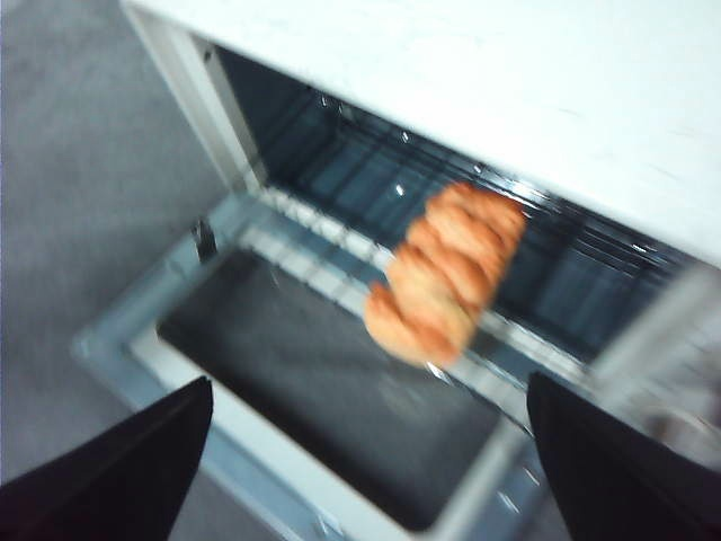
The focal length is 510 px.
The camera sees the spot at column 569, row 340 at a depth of 0.332 m.
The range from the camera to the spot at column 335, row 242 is 0.369 m.
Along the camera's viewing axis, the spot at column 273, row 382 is 0.352 m out.
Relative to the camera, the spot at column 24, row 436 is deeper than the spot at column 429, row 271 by 0.100 m.
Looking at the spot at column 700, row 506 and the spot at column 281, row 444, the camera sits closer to the spot at column 700, row 506.
